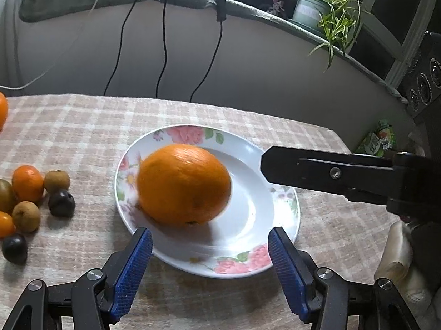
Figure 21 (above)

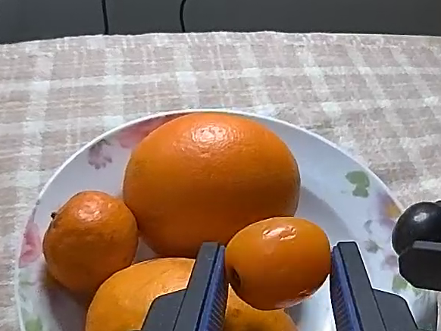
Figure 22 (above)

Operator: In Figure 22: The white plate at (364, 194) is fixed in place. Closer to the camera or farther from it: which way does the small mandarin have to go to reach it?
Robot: Farther.
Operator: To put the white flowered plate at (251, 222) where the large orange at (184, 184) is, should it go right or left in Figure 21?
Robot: Left.
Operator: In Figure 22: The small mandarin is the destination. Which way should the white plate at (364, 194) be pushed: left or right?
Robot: Left.
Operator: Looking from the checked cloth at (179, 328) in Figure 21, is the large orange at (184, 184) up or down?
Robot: Up.
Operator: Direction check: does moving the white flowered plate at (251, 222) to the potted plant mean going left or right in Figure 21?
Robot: Right.
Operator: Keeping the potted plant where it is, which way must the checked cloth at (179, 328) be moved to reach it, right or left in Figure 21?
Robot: Right.
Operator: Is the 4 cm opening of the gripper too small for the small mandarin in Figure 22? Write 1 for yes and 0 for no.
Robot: 0
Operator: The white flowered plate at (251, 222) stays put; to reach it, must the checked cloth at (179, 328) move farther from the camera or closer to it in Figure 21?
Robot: Farther.
